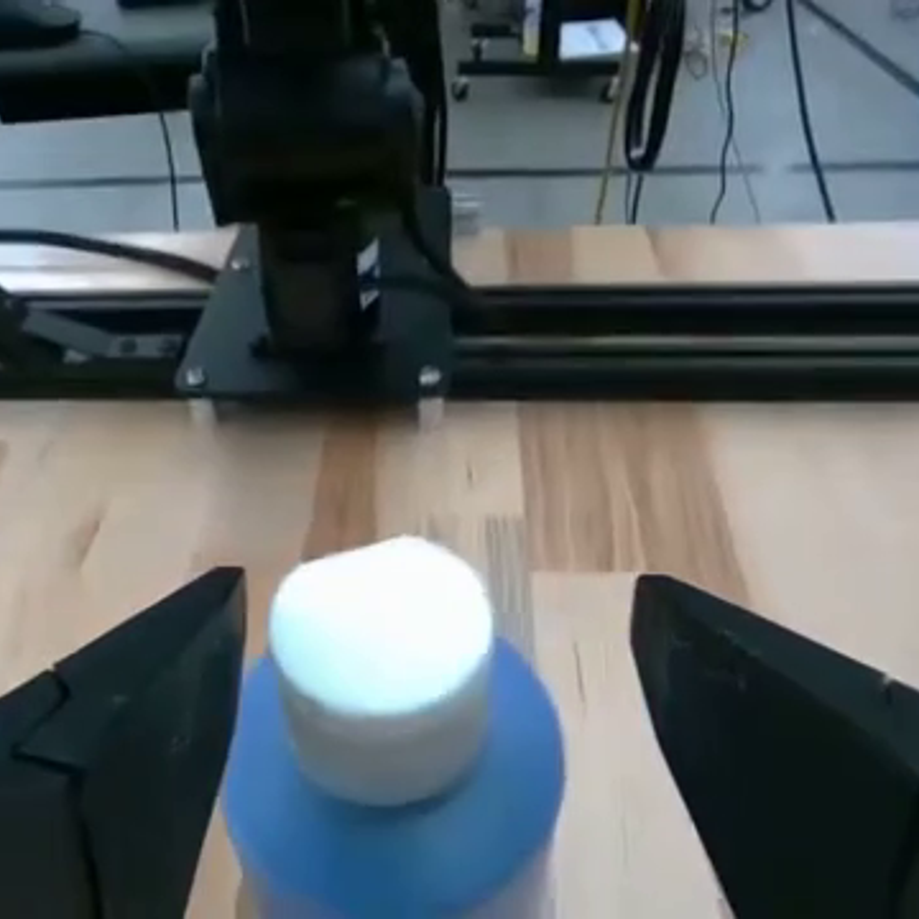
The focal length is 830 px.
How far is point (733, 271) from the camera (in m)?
0.462
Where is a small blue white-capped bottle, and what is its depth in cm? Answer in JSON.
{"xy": [396, 754], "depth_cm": 9.3}
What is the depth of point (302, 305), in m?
0.372
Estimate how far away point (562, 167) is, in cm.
274.2
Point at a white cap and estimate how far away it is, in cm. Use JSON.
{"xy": [379, 616], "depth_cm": 9.5}
